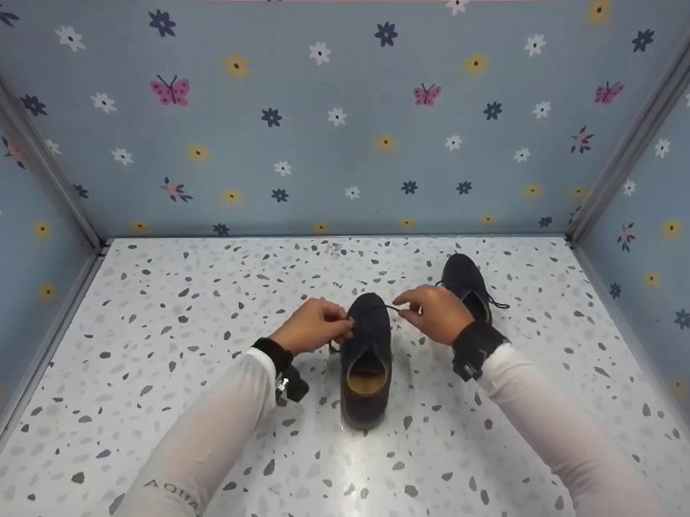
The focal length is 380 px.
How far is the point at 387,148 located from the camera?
2.626ft

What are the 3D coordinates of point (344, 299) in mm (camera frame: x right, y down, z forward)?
(0, 89, 812)

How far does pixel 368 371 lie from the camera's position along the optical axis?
644 mm

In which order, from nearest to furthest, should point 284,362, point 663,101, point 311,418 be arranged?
1. point 284,362
2. point 311,418
3. point 663,101

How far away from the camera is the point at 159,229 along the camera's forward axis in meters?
0.935

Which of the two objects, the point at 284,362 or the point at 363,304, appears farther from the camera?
the point at 363,304

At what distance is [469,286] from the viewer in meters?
0.718

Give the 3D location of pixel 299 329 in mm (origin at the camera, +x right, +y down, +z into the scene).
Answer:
(-67, 106, 573)

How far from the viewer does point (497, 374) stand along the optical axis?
1.616 ft

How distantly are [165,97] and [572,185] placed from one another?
899 millimetres

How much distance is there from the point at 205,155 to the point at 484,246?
0.668 m

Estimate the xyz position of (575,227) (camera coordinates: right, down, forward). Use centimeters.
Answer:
(61.4, -8.4, 96.1)

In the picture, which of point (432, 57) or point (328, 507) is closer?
point (328, 507)

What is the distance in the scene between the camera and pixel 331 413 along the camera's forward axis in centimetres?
64.1

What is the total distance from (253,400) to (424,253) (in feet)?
1.801

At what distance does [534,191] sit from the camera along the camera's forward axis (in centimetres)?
89.2

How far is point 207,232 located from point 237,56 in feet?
1.383

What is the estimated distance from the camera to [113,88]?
70.6 cm

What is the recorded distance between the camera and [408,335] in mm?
746

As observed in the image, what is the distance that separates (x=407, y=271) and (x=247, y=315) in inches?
14.08

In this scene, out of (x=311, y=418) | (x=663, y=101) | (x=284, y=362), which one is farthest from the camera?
(x=663, y=101)

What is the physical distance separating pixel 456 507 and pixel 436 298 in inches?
12.29

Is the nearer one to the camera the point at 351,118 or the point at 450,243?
the point at 351,118
